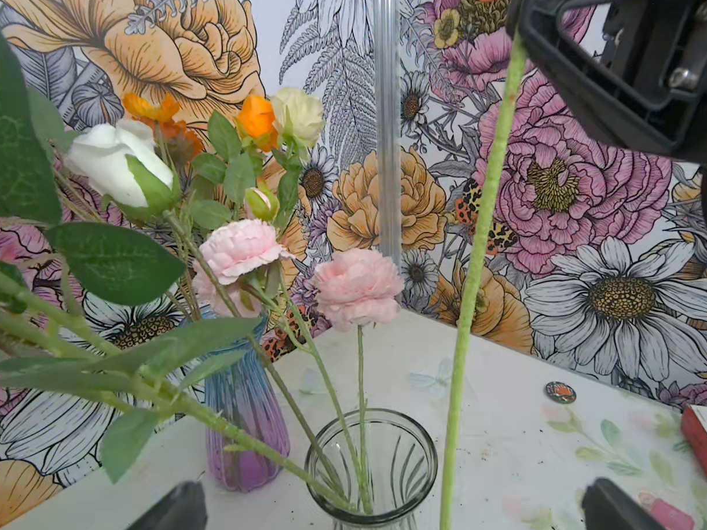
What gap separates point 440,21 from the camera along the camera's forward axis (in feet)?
2.466

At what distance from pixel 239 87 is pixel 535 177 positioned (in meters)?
0.533

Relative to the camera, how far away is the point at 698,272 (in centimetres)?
56.5

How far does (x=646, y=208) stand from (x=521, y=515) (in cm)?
48.6

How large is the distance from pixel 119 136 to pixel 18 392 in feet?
1.432

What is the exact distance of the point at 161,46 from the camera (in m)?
0.566

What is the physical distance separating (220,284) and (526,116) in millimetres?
629

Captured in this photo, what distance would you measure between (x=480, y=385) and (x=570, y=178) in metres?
0.380

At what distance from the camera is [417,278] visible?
0.980 metres

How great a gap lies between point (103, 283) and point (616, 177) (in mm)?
719

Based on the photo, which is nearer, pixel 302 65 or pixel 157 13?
pixel 157 13

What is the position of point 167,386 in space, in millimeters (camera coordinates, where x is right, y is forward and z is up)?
(-75, 166, -47)

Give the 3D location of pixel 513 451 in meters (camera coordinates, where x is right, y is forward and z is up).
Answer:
(0.233, 0.533, -0.254)

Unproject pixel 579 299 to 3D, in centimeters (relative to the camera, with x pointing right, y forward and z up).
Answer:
(43.8, 70.6, -6.2)

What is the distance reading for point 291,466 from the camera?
9.78 inches

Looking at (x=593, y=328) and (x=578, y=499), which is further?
(x=593, y=328)

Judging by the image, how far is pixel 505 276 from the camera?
2.634ft

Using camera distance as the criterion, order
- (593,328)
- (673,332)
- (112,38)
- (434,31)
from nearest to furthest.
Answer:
1. (112,38)
2. (673,332)
3. (593,328)
4. (434,31)

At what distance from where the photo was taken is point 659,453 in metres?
0.502

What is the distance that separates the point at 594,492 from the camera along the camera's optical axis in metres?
0.086

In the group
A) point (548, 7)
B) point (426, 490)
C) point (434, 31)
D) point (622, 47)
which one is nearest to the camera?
point (548, 7)

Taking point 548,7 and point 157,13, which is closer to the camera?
point 548,7

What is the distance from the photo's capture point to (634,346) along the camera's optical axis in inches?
25.93
